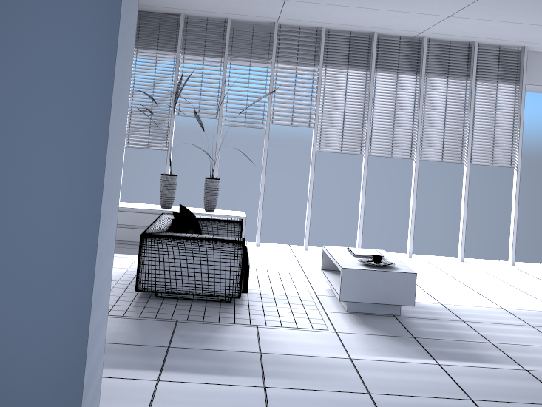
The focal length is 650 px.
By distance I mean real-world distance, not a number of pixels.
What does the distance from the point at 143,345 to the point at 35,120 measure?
7.34ft

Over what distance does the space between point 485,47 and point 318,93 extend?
2.50m

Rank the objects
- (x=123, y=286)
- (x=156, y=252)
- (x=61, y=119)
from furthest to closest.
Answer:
(x=123, y=286), (x=156, y=252), (x=61, y=119)

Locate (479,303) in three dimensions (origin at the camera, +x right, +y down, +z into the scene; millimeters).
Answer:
(2041, 965, 6572)

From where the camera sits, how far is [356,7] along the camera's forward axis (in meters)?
7.37

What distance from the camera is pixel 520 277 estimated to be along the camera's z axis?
8301mm

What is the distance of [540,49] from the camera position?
905 centimetres

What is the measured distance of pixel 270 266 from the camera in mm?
7624

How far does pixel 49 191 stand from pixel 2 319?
0.53 metres

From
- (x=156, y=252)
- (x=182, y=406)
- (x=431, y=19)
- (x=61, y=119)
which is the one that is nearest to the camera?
(x=61, y=119)

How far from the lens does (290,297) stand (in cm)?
616

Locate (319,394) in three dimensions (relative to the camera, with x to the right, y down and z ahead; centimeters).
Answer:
(28, 106, 386)

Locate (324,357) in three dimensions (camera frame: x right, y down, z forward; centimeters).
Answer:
(36, 101, 453)

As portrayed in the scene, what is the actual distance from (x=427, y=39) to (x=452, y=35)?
1.72 feet

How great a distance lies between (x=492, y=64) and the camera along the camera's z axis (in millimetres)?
9043

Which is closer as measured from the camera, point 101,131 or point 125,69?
point 125,69

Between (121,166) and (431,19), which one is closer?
(121,166)

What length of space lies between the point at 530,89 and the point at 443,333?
19.4ft

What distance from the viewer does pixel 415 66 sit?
29.4 feet

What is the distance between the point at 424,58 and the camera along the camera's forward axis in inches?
348

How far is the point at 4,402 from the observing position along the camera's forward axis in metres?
2.69

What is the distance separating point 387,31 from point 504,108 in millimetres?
2021
